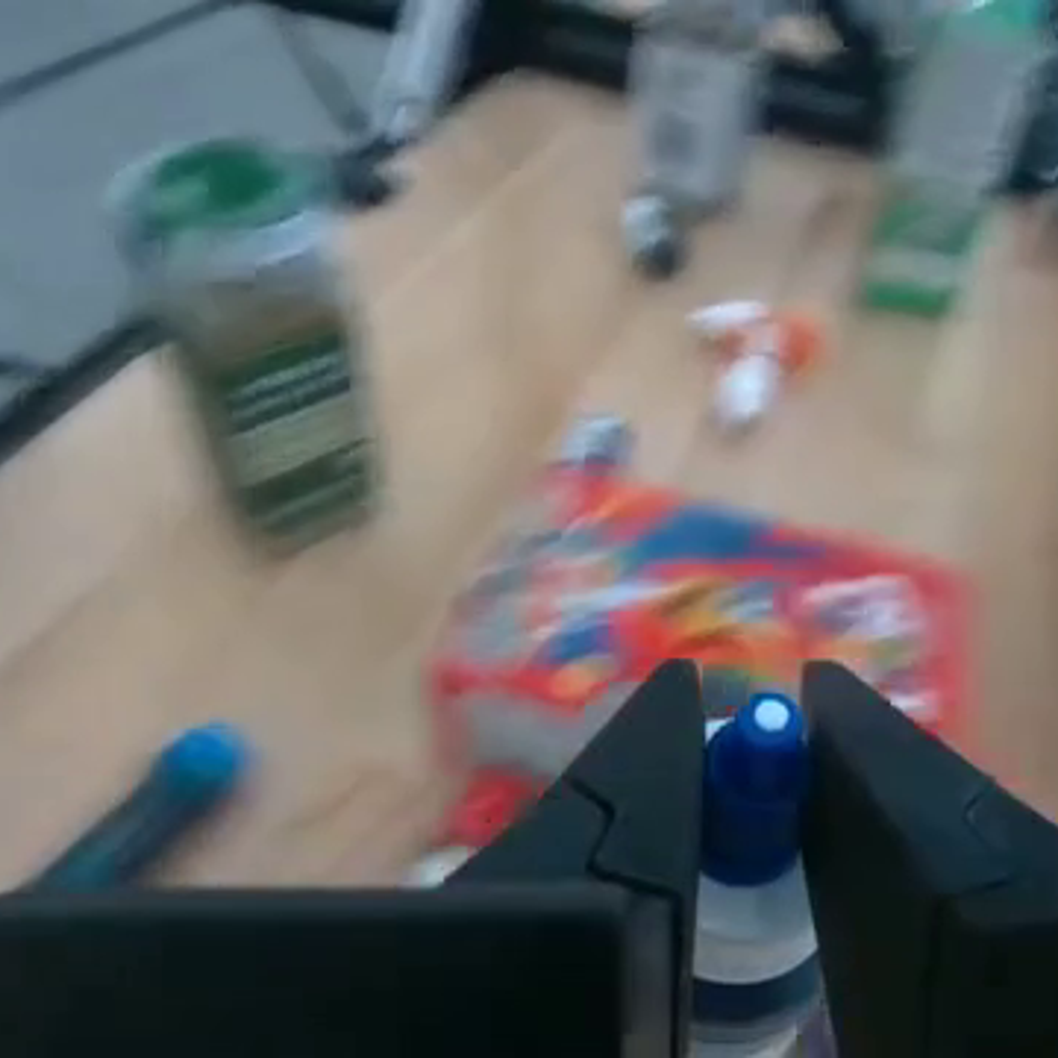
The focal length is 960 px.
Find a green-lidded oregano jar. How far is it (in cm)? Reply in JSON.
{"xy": [224, 210], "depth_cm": 21.7}
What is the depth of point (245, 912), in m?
0.035
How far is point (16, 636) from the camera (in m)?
0.257
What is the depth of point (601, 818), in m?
0.068
